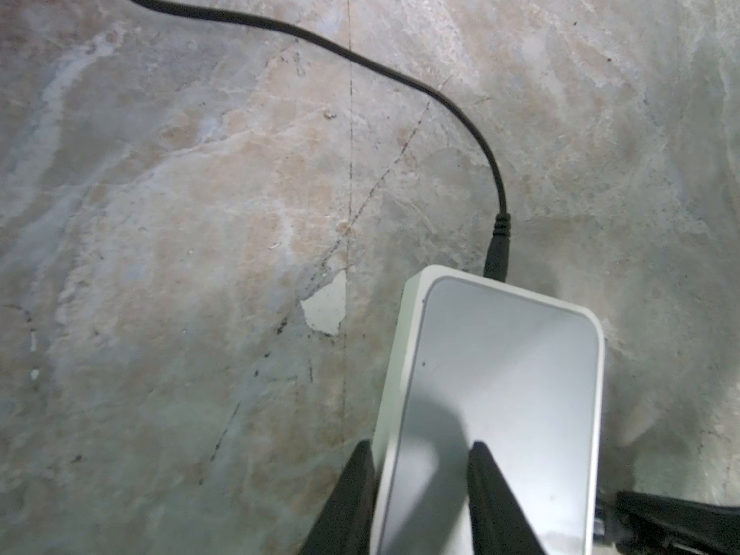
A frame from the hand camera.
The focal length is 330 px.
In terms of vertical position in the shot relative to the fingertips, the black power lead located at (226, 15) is further up.
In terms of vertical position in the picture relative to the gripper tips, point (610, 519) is further down.
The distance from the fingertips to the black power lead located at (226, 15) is 0.16 meters.
